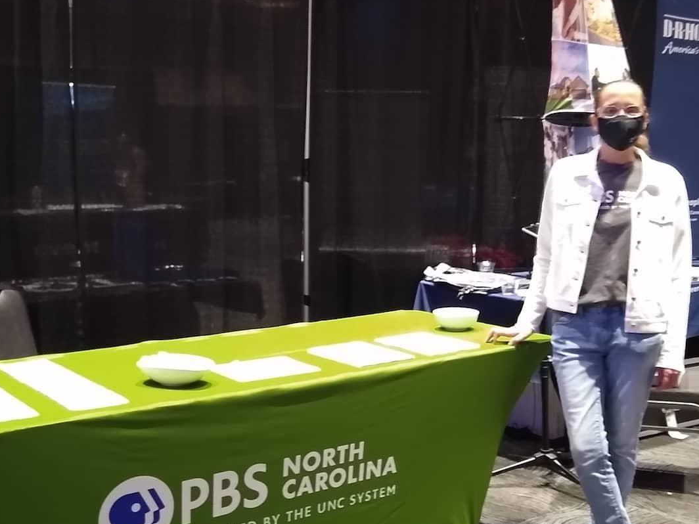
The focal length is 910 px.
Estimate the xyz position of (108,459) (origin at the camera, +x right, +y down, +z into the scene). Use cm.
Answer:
(-51, 42, 189)

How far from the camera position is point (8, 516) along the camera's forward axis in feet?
5.85

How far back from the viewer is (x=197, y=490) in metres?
2.06

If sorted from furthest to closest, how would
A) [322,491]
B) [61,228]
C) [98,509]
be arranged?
[61,228]
[322,491]
[98,509]

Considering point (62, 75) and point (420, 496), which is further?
point (62, 75)

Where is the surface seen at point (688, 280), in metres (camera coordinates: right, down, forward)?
(0.93, 0.05, 2.60)

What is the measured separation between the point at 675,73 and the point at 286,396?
149 inches

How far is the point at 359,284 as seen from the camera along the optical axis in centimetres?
414

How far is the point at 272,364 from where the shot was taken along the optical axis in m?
2.35

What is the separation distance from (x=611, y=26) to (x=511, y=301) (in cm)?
189

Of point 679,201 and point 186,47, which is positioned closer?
point 679,201

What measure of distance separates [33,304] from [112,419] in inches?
59.0

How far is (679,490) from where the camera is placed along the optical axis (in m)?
3.62

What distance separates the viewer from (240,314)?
12.3 ft

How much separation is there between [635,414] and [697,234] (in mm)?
2879

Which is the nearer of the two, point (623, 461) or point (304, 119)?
point (623, 461)

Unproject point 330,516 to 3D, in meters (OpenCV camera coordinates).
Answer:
(-0.05, 0.66, 2.35)

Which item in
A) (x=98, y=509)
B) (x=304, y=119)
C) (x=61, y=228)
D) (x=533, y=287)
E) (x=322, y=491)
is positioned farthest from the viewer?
(x=304, y=119)

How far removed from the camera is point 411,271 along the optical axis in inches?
170

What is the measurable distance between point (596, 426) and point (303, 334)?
2.87 ft

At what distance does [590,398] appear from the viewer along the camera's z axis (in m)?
2.58

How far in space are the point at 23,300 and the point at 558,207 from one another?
1.75 m

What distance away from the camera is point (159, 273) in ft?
11.5
